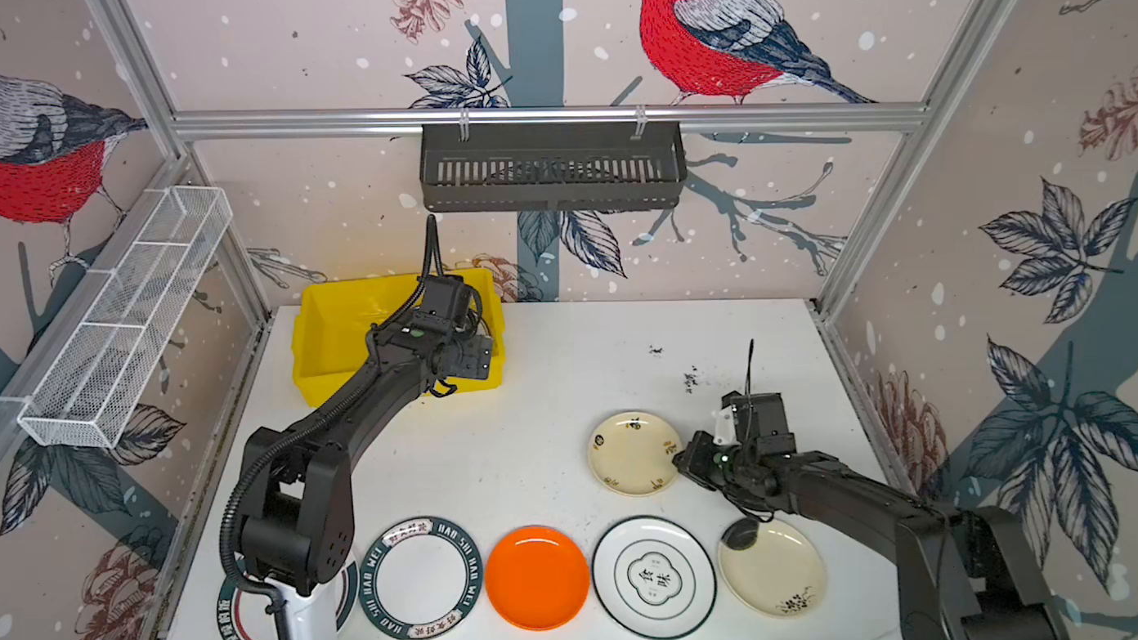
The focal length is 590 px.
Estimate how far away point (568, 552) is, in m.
0.886
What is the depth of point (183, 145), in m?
0.981
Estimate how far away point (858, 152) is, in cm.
102.4
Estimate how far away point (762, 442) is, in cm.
74.6
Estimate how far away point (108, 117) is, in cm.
85.4
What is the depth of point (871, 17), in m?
0.868
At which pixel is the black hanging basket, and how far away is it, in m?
(461, 172), 0.968 m
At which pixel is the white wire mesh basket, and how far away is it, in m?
(139, 291), 0.838 m
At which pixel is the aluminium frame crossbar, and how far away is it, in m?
(195, 125), 0.959 m
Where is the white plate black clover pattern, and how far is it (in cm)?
(652, 579), 87.3 cm
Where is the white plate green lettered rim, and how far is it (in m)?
(419, 579), 0.877 m
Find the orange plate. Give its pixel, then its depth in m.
(538, 578), 0.873 m
